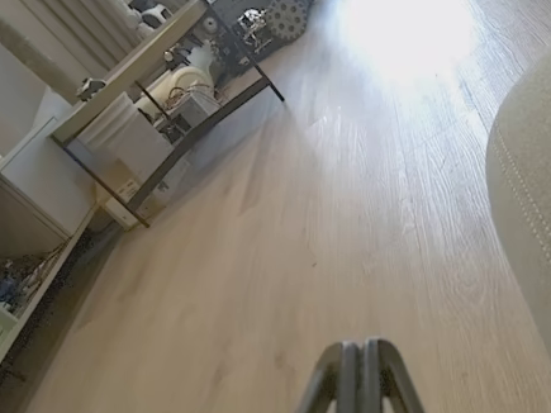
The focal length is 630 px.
The small table at pixel (181, 94) appears at a camera distance of 3.0 meters.
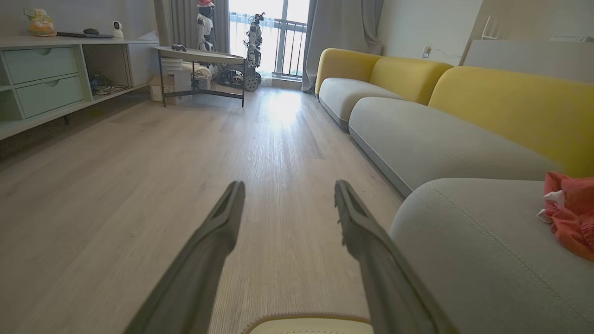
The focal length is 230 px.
The point at (444, 196) appears at a camera distance of 0.5 meters.
